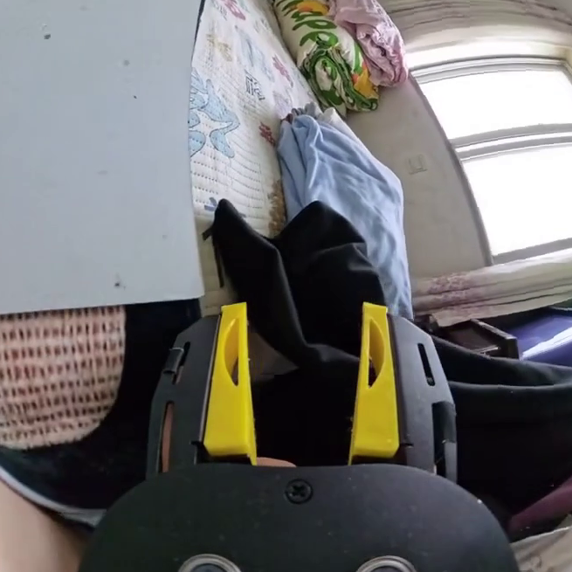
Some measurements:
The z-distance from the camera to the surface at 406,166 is 1.33 metres.
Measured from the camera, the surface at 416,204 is 1.31 metres away.
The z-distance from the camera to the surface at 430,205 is 1.28 metres.
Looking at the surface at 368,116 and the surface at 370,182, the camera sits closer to the surface at 370,182.
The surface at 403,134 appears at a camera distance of 1.33 metres.
